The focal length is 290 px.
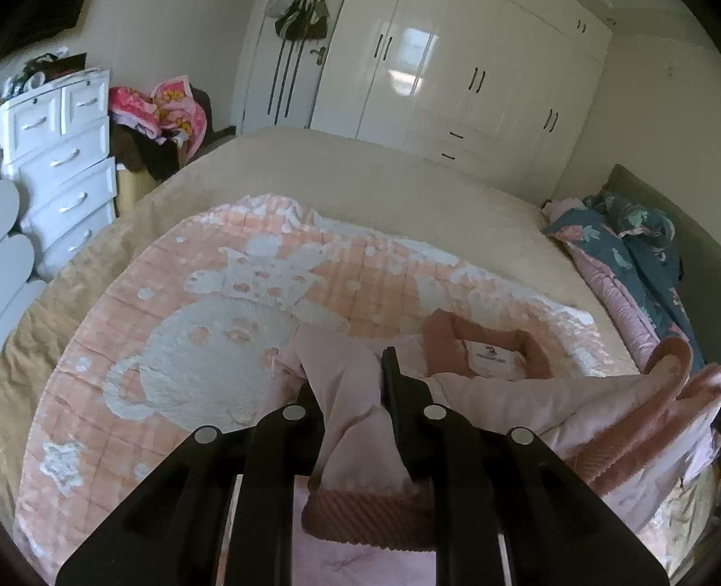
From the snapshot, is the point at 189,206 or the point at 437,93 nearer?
the point at 189,206

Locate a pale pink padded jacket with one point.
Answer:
(502, 393)

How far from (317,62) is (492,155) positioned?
185.8 cm

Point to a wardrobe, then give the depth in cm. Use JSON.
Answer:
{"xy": [456, 73], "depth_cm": 170.3}

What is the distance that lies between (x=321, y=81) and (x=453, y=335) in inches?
91.79

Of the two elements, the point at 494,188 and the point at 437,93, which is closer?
the point at 494,188

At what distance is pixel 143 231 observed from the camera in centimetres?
40.2

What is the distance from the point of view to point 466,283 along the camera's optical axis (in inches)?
20.95

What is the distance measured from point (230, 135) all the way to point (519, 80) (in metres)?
2.889

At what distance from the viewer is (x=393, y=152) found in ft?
4.252

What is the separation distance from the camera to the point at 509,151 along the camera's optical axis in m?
2.088

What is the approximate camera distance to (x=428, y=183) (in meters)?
1.046

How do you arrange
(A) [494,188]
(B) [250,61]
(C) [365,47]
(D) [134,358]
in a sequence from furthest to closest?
(B) [250,61], (C) [365,47], (A) [494,188], (D) [134,358]

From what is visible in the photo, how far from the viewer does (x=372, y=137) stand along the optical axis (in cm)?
214.8

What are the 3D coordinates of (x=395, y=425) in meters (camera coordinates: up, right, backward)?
(-0.039, 0.010, -0.078)

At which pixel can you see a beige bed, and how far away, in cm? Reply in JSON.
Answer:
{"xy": [409, 193], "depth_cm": 87.3}

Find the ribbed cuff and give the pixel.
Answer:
(363, 514)

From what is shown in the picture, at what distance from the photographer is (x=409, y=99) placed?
1.909 meters

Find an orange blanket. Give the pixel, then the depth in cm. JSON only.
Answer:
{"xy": [213, 328], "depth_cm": 31.5}

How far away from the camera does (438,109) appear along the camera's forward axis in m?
1.942

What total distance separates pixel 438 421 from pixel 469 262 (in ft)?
2.017

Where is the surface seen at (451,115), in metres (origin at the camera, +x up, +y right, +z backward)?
(1.476, 0.760, -1.962)
